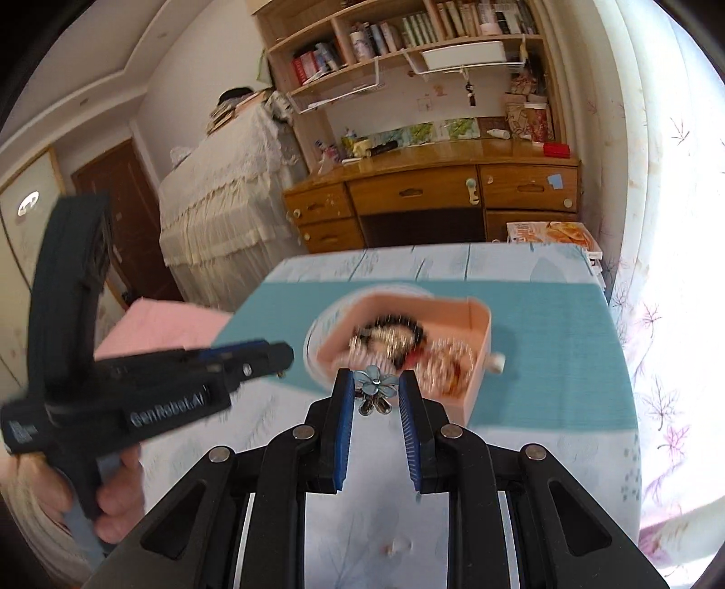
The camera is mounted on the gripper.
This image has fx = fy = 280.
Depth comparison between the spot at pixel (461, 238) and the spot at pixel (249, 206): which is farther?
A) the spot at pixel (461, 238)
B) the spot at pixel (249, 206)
B
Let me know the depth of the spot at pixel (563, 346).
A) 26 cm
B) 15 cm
A
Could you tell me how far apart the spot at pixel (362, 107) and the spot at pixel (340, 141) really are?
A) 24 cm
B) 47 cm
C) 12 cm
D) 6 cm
A
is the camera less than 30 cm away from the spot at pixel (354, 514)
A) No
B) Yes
B
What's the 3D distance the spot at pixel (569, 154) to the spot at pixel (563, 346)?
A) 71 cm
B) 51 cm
A
